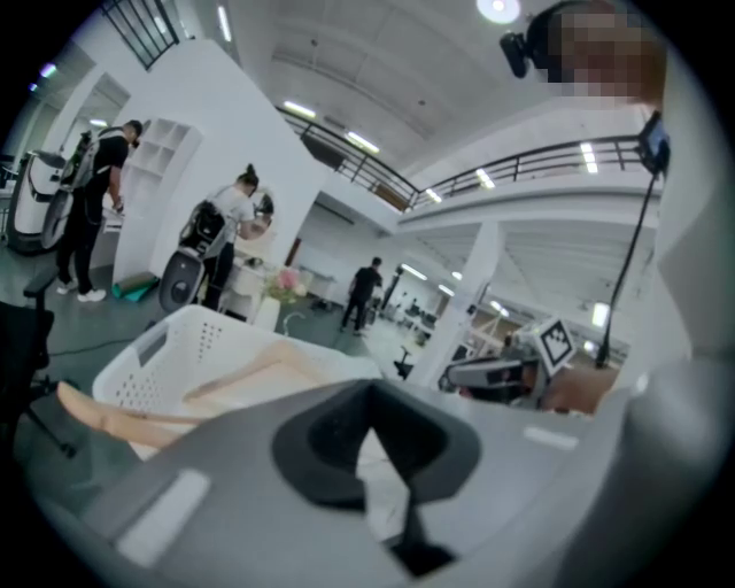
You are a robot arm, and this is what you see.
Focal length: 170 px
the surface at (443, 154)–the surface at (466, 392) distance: 5.0 metres
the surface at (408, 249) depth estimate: 5.2 metres
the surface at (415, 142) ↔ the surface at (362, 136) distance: 1.9 metres
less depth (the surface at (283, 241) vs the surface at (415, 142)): the surface at (283, 241)
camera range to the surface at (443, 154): 3.3 metres
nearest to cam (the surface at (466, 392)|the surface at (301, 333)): the surface at (466, 392)
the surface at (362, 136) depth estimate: 4.9 metres
